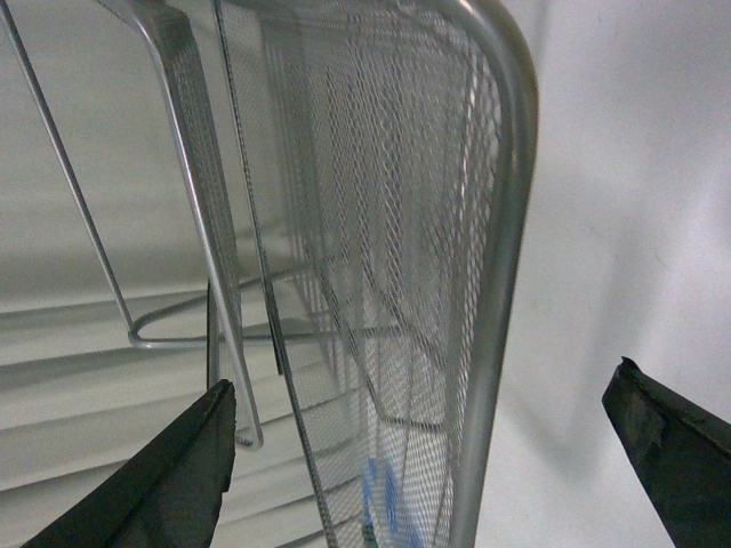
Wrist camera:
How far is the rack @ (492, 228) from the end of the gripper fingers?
3.9 centimetres.
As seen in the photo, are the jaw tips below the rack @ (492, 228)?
Yes.
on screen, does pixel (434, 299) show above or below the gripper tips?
Above.
